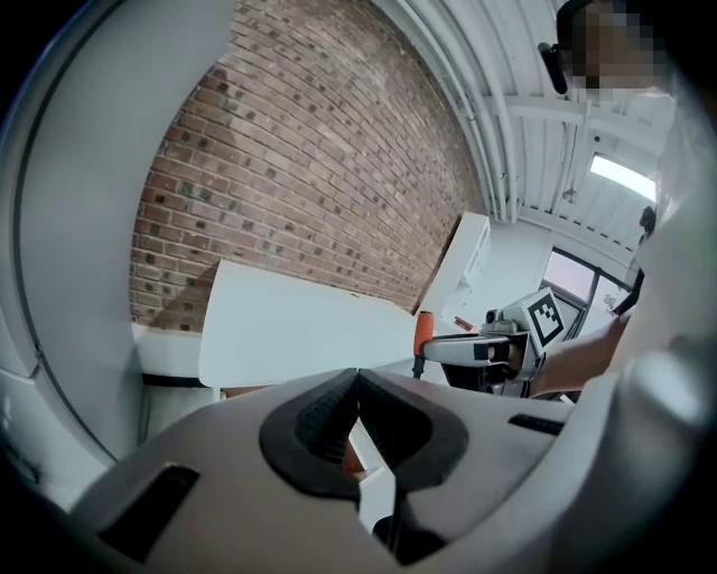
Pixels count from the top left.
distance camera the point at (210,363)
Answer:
25.9 centimeters
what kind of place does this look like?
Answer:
an indoor workspace or lab
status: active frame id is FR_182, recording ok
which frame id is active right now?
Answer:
the active frame id is FR_182.
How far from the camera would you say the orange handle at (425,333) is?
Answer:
21.0 centimeters
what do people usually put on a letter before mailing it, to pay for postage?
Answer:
a stamp
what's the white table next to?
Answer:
the white table is next to a brick wall.
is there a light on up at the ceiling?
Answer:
yes, there's a bright light on the ceiling.
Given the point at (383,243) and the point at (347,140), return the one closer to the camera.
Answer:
the point at (347,140)
